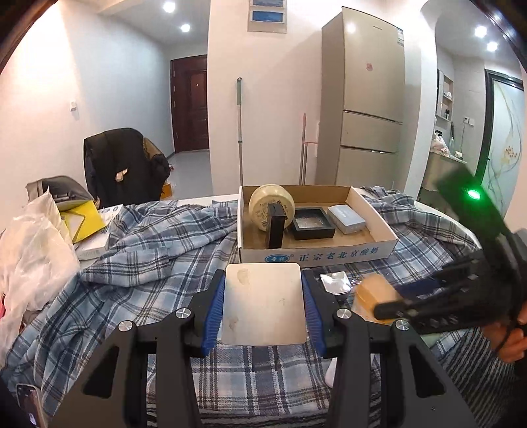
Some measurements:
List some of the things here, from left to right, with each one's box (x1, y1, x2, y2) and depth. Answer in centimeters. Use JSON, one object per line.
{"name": "cardboard box", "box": [75, 204, 123, 261], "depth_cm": 25.5}
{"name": "black jacket", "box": [84, 128, 170, 208], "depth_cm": 108.9}
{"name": "cardboard box", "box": [160, 181, 173, 200], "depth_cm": 208.6}
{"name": "cardboard box", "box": [237, 185, 398, 267], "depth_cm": 31.1}
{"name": "black rectangular box", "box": [266, 203, 286, 249], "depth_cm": 25.2}
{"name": "black rectangular box", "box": [290, 207, 335, 240], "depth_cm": 34.4}
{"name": "refrigerator", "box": [315, 8, 405, 188], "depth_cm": 103.6}

